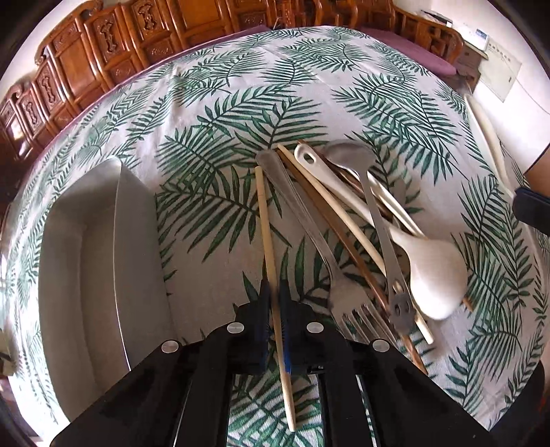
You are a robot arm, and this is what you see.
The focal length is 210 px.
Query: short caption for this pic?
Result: Gripper over utensils on a leafy cloth
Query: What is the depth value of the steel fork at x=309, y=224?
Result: Maybe 14.4 centimetres.
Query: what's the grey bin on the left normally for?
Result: It's an open container for holding or storing things.
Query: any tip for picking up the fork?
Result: Grip the handle, avoid the tines
